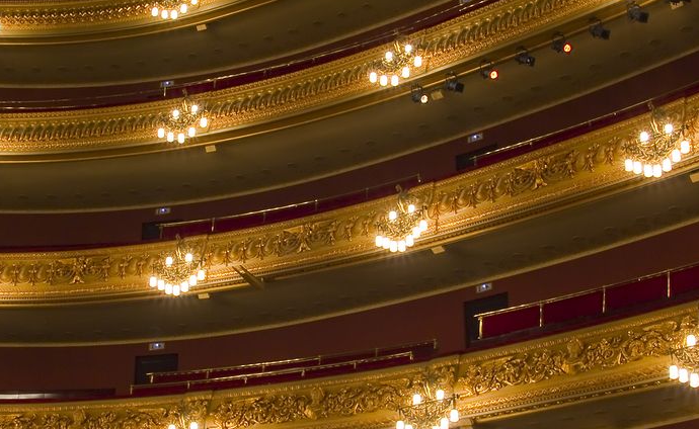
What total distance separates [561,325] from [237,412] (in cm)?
501

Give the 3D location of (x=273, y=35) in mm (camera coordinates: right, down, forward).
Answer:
(-1409, -3285, 21518)

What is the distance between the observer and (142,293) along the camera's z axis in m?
19.1

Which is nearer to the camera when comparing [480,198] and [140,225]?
[480,198]

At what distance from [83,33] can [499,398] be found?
1126 cm

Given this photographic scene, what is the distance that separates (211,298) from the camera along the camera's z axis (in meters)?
19.1

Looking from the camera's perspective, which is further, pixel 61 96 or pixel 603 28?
pixel 61 96

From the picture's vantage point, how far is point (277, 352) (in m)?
19.5

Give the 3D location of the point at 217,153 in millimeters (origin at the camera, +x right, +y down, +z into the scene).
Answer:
(-2285, -1059, 20233)

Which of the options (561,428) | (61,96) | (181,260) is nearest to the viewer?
(561,428)

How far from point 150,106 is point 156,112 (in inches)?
6.7

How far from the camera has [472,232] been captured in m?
16.8

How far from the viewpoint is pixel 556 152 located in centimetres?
1625

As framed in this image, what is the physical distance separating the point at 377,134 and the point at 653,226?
512 cm

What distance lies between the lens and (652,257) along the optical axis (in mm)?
16480

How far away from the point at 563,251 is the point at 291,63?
20.2 ft

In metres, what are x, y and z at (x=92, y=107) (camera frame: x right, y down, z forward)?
(-4.55, -1.89, 20.67)

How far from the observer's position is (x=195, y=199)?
21.5 metres

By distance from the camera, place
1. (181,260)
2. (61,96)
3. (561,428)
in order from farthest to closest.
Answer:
1. (61,96)
2. (181,260)
3. (561,428)

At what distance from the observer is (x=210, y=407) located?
17410 mm

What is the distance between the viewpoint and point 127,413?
17786 mm

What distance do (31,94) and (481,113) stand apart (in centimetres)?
942
